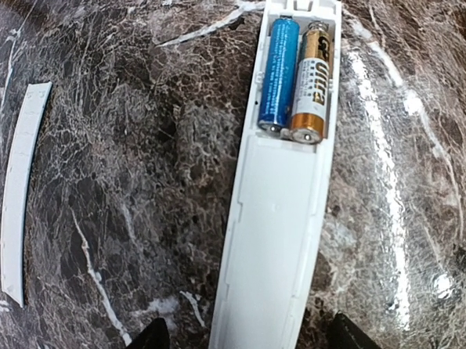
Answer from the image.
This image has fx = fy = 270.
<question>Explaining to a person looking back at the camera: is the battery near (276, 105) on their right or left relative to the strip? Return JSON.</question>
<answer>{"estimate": "left"}</answer>
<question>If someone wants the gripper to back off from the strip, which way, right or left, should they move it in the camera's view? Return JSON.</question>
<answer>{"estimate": "right"}</answer>
